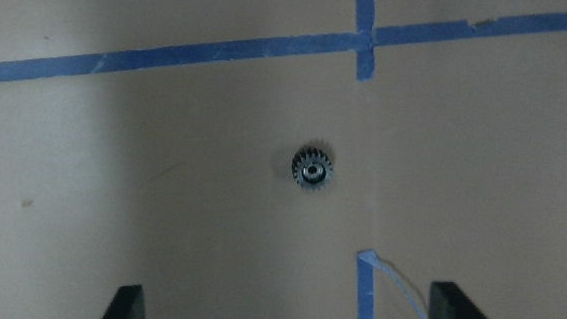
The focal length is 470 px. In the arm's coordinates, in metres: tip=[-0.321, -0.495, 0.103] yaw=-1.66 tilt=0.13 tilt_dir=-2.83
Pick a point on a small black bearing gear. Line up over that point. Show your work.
Small black bearing gear: at (312, 169)
Going straight down, the gripper lands at: (260, 182)
Offset right in the picture ≈ 0.029 m
Offset up in the picture ≈ 0.008 m
Picture right, in the arm's axes = (cos(yaw), sin(yaw)) = (cos(-1.66), sin(-1.66)) = (-0.089, -0.996)
Picture up, in the arm's axes = (-sin(yaw), cos(yaw)) = (0.996, -0.089)
Move = offset right × picture right + offset up × picture up = 0.029 × (-0.089, -0.996) + 0.008 × (0.996, -0.089) = (0.005, -0.030) m
New position = tip + move = (-0.321, -0.495) + (0.005, -0.030) = (-0.316, -0.525) m
Length of the move = √(0.005² + (-0.030)²) = 0.030 m
Lined up before moving (within 0.02 m)? 0.030 ≥ 0.02, so no
